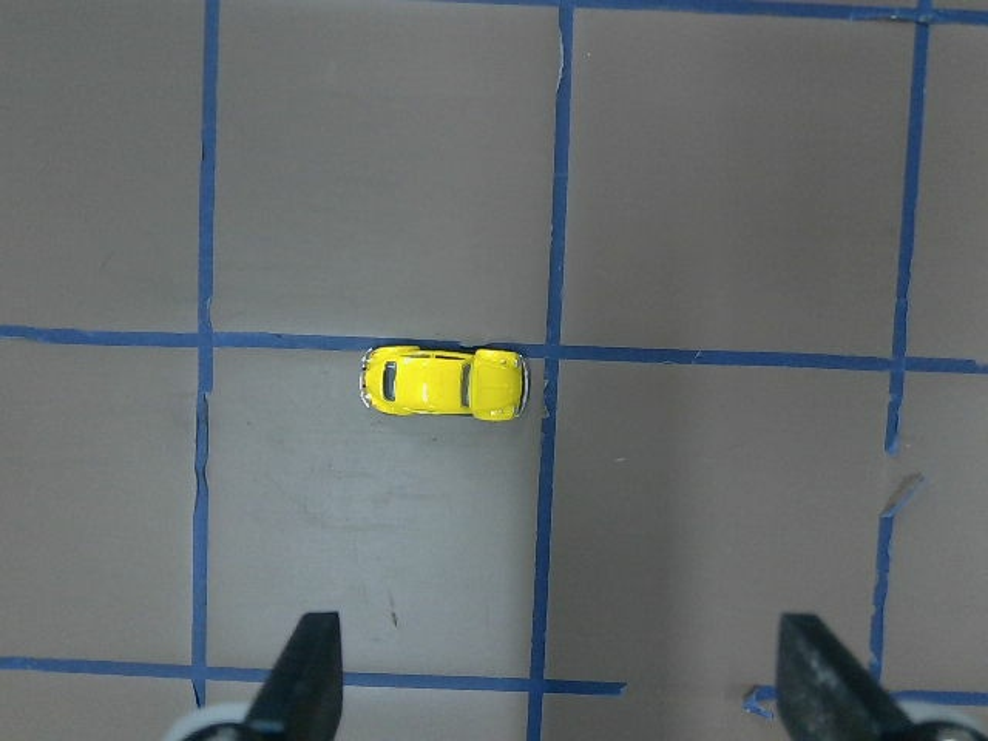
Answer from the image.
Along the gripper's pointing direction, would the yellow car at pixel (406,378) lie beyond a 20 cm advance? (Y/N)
Y
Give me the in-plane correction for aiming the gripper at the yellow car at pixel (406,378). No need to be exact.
left by 7 cm; up by 2 cm
